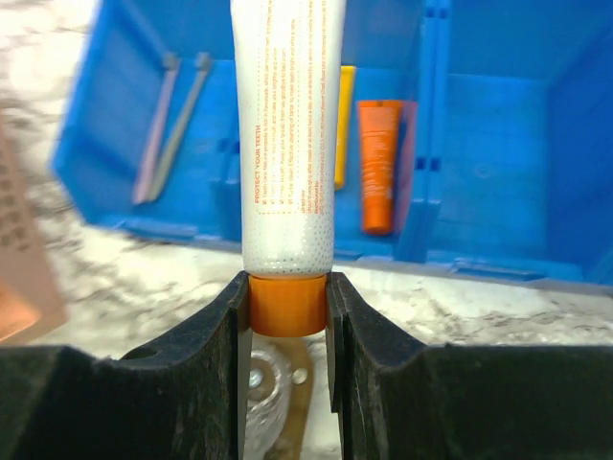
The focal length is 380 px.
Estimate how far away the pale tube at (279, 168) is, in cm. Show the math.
True size ~ 3.1 cm
Opposite edges: (241, 168), (333, 168)
Size in the image = 333 - 241 = 92 px
Distance = focal length * true size / size in the image = 380 * 3.1 / 92 = 12.8 cm
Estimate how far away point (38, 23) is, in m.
0.488
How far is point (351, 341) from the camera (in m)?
0.080
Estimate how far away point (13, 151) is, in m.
0.444
